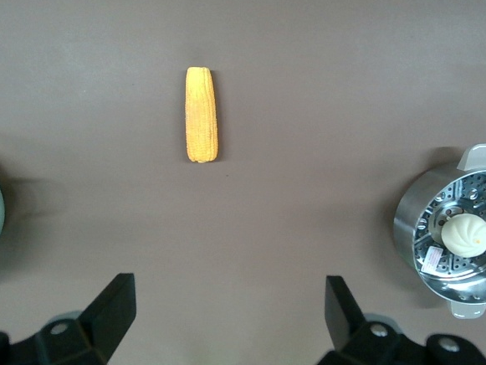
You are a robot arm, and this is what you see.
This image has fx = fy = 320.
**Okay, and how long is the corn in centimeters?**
15.3 centimetres

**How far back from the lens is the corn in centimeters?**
51.7 centimetres

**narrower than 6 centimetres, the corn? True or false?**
true

